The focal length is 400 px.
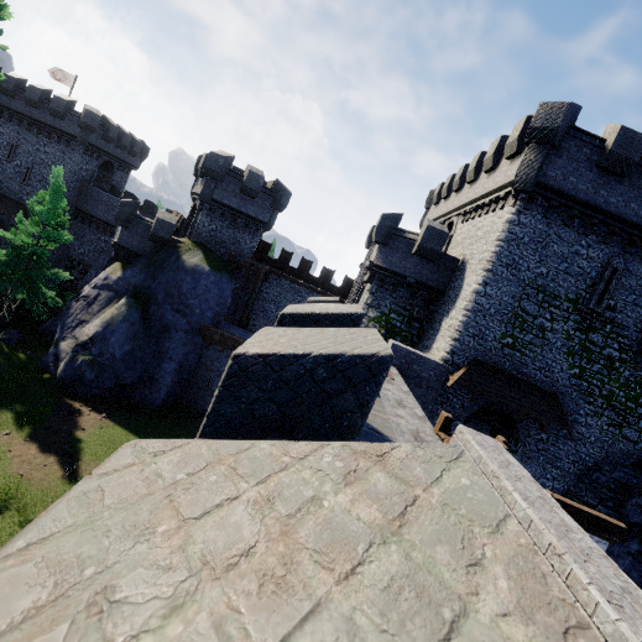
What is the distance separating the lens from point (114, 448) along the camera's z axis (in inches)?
814

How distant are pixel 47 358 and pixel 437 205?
103ft

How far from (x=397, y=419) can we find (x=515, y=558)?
10.5 m

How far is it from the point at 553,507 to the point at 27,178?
155 ft

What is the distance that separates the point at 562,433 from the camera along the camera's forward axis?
64.1 ft

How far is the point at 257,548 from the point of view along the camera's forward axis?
99 cm

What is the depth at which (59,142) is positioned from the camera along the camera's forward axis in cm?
3664

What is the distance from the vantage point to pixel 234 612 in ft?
2.67

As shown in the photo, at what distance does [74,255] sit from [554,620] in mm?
47698

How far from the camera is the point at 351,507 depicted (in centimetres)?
115

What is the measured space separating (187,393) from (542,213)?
24.2 metres

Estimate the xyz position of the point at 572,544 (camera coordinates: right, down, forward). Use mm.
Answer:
(3305, 2933, 5405)

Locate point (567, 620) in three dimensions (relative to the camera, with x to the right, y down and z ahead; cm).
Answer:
(48, 58, 80)

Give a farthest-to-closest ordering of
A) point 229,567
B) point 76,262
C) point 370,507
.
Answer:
1. point 76,262
2. point 370,507
3. point 229,567

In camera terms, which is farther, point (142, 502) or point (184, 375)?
point (184, 375)

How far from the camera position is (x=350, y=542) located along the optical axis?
1.01m

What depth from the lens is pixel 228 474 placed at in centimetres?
133

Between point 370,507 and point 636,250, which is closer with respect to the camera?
point 370,507

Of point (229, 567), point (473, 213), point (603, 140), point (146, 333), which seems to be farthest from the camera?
point (146, 333)

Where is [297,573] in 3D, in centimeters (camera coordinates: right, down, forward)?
(-5, 56, 91)

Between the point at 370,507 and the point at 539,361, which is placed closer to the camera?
the point at 370,507

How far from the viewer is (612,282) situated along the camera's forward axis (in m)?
18.3

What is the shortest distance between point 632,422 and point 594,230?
9388mm
